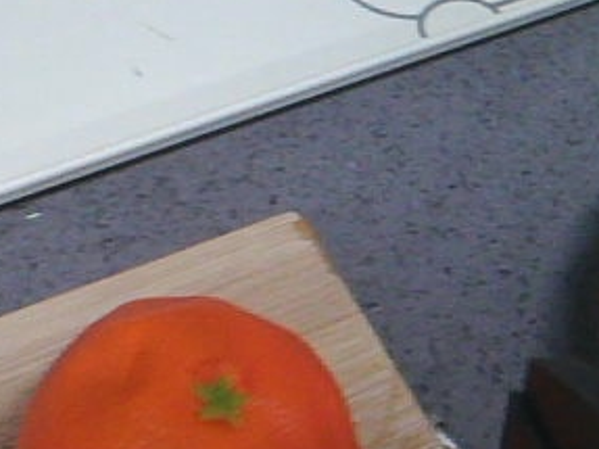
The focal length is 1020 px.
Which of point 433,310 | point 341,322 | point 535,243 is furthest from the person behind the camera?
point 535,243

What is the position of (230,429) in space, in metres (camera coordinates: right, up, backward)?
(-0.012, -0.036, -0.181)

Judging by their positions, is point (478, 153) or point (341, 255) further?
point (478, 153)

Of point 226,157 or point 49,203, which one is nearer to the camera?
point 49,203

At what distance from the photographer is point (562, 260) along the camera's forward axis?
0.315 m

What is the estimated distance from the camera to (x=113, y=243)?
0.282 meters

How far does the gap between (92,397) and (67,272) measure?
0.095 metres

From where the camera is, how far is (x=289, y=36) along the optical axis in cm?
33.3

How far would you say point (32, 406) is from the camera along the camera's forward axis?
197 mm

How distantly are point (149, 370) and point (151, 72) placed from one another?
0.488ft

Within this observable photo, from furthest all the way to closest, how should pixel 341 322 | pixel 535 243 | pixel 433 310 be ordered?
pixel 535 243 → pixel 433 310 → pixel 341 322

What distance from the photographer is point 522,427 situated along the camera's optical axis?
10.2cm

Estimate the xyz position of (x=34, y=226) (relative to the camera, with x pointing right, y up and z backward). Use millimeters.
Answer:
(-74, -1, -279)

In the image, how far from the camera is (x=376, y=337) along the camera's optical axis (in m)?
0.267

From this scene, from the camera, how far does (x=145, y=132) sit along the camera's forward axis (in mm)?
289

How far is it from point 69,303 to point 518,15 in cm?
18.2

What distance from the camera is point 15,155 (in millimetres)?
286

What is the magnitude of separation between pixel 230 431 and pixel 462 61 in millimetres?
200

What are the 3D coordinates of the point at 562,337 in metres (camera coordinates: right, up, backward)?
(0.072, -0.031, -0.301)

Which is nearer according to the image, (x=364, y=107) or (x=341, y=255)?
(x=341, y=255)

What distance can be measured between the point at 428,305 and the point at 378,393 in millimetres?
44

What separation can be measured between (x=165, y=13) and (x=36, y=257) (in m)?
0.099

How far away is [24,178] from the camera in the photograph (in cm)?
27.2
